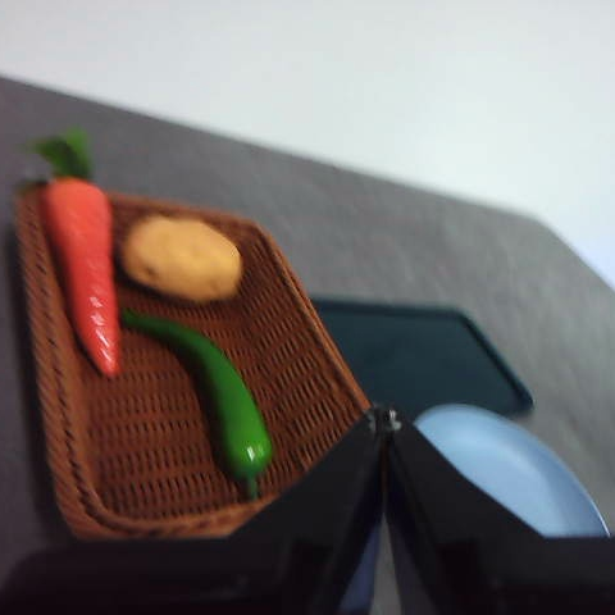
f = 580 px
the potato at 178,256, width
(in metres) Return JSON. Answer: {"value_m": 0.063}
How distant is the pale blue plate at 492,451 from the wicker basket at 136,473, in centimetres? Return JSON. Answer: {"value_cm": 31.0}
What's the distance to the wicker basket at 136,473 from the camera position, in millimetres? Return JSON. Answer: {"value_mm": 341}
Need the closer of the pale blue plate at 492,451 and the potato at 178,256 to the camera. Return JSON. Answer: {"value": "potato"}
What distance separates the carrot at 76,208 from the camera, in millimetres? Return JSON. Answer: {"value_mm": 401}
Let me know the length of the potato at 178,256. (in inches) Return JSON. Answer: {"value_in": 3.5}
